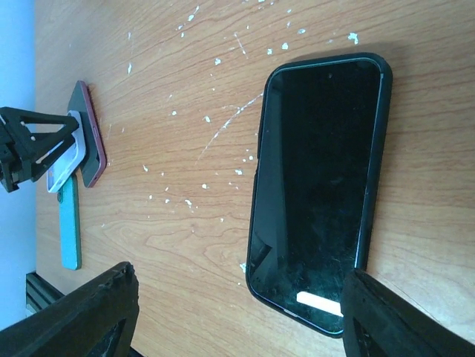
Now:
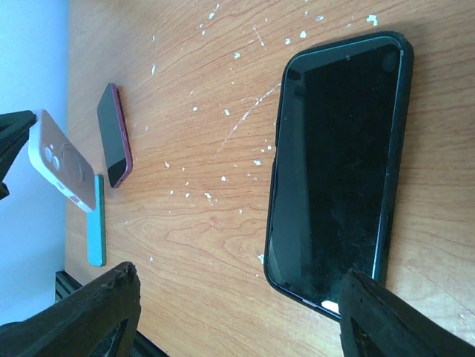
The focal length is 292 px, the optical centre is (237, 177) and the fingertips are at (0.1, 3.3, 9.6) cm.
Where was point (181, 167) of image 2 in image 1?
[160, 172]
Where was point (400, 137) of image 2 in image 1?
[379, 159]
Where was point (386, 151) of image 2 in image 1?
[365, 171]
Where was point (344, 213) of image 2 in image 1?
[325, 228]
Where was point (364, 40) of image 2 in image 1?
[345, 59]
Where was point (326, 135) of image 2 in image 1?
[308, 151]
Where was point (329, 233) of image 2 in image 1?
[310, 246]
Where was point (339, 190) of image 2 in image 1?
[320, 206]
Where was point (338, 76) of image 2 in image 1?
[320, 93]
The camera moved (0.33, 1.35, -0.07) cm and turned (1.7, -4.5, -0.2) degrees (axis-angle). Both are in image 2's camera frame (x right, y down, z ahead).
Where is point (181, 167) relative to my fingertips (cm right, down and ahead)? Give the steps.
Match in image 1: (160, 172)
Lens distortion: small
Without the rotation = (160, 172) rotated by (-1.7, 4.5, 0.2) degrees = (184, 180)
Disparity in y = 180 − 167 = 13 px
Pixels from centre = 180 − 177 = 3 px
Depth = (focal length × move down − pixels from centre × move ahead) ÷ disparity = (292 × 1.35 − 3 × (-0.07)) ÷ 13 = (394.2 − (-0.21)) ÷ 13 = 394.41 ÷ 13 = 30.3 cm
Right of the camera = (x − centre x) × depth ÷ focal length = (181 − 237) × 30.3 ÷ 292 = -5.8 cm
Down from the camera = (y − centre y) × depth ÷ focal length = (167 − 177) × 30.3 ÷ 292 = -1.0 cm
Offset = (right, down, depth) − fingertips = (-5.8, -1.0, 30.3) − (0.1, 3.3, 9.6) = (-5.9, -4.3, 20.7) cm
Is that point where the fingertips would close? no
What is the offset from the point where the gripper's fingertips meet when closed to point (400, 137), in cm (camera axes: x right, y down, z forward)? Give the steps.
Match in image 1: (379, 159)
Lens distortion: small
Without the rotation = (379, 159) rotated by (-1.7, 4.5, 0.2) degrees = (408, 168)
Disparity in y = 168 − 137 = 31 px
Pixels from centre = 168 − 177 = -9 px
Depth = (focal length × move down − pixels from centre × move ahead) ÷ disparity = (292 × 1.35 − (-9) × (-0.07)) ÷ 31 = (394.2 − 0.63) ÷ 31 = 393.57 ÷ 31 = 12.7 cm
Right of the camera = (x − centre x) × depth ÷ focal length = (400 − 237) × 12.7 ÷ 292 = 7.1 cm
Down from the camera = (y − centre y) × depth ÷ focal length = (137 − 177) × 12.7 ÷ 292 = -1.7 cm
Offset = (right, down, depth) − fingertips = (7.1, -1.7, 12.7) − (0.1, 3.3, 9.6) = (7.0, -5.0, 3.1) cm
Is that point where the fingertips would close? no
